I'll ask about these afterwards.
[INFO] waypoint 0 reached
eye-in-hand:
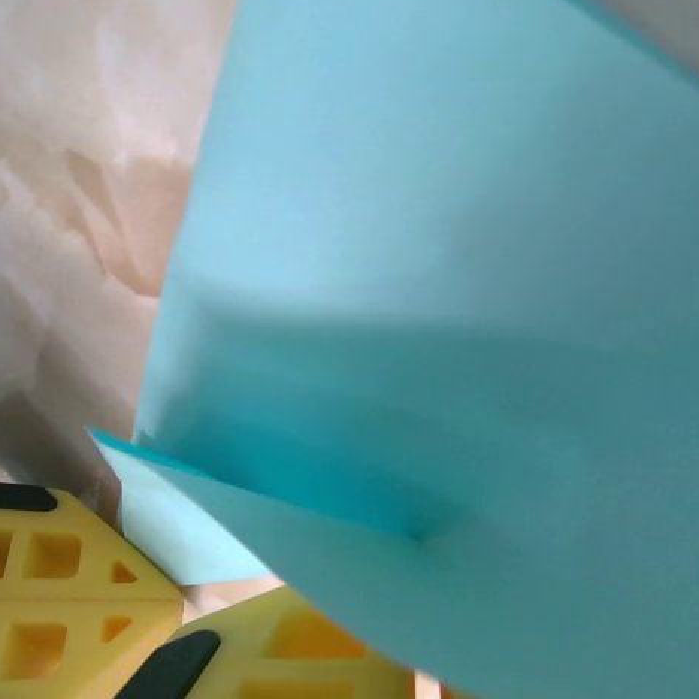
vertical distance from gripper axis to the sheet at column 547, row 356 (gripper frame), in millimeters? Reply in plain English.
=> The gripper's vertical error to the sheet at column 547, row 356, expressed in its own frame, is 45 millimeters up.
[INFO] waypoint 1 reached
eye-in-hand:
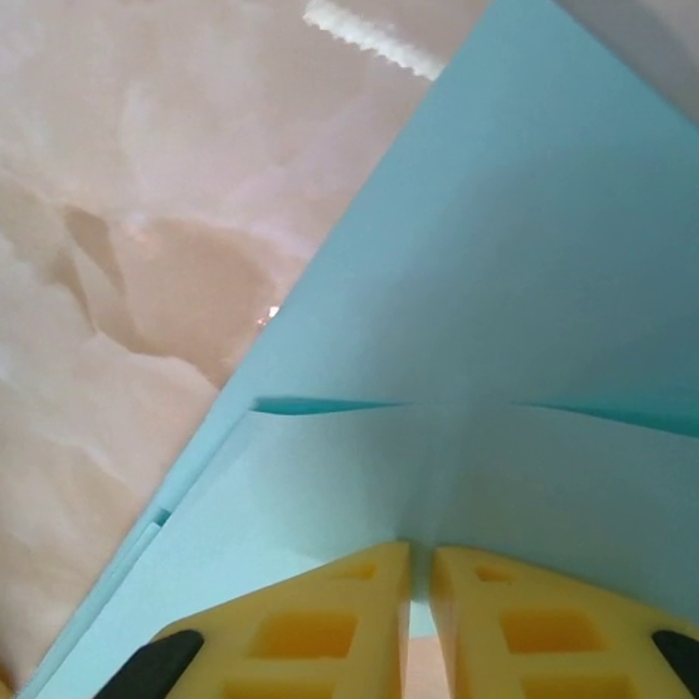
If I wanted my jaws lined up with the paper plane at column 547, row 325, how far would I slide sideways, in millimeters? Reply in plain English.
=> The off-center distance of the paper plane at column 547, row 325 from the gripper centerline is 13 millimeters to the right.
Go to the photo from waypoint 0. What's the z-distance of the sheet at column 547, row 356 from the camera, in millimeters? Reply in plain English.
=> The sheet at column 547, row 356 has a depth from the camera of 62 millimeters.
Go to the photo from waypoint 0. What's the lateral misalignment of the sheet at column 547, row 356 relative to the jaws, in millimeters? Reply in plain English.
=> Measured sideways from the fingers, the position of the sheet at column 547, row 356 is 12 millimeters to the right.
